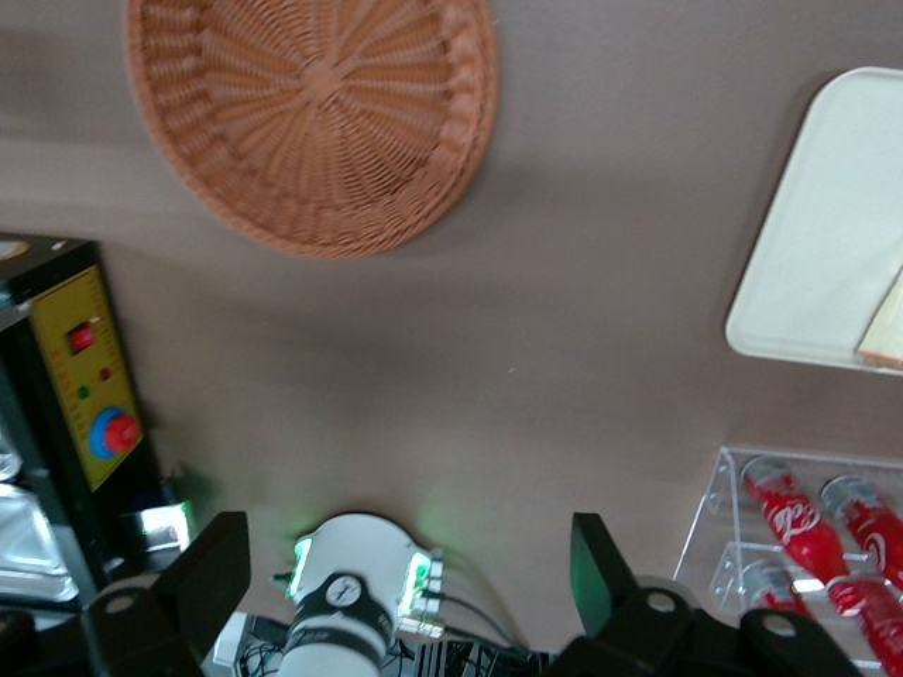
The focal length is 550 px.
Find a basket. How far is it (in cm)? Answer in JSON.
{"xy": [309, 113], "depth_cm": 48.3}
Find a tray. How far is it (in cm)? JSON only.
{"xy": [826, 240], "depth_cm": 50.5}
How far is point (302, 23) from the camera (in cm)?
45.1
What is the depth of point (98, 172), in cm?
54.1
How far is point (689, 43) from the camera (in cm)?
44.1
